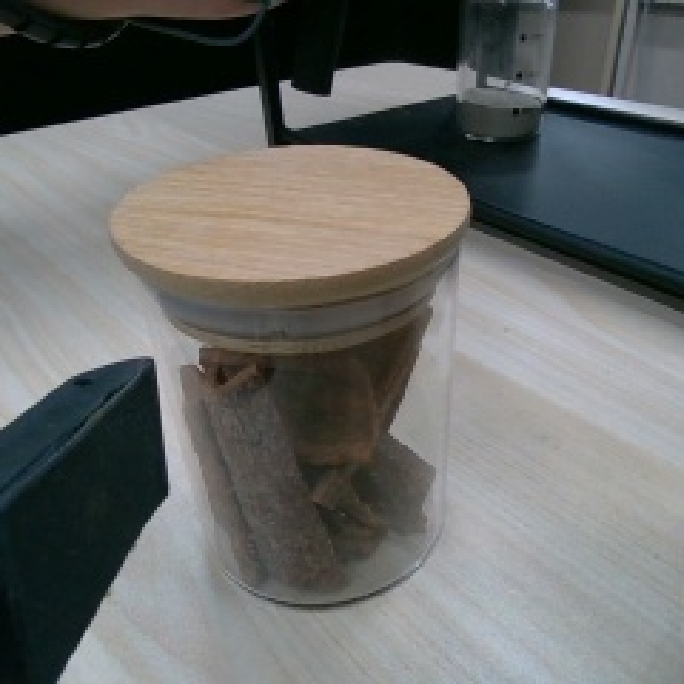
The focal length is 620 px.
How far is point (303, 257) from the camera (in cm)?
10.0
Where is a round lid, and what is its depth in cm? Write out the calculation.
Pixel: (280, 226)
Edge pixels: (112, 226), (465, 226)
Span in the image = 465 - 112 = 353 px
Real span ≈ 6.4 cm
Depth = focal length · real span / span in the image = 620 · 6.4 / 353 = 11.2 cm
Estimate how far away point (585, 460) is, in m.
0.181
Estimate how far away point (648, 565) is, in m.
0.151
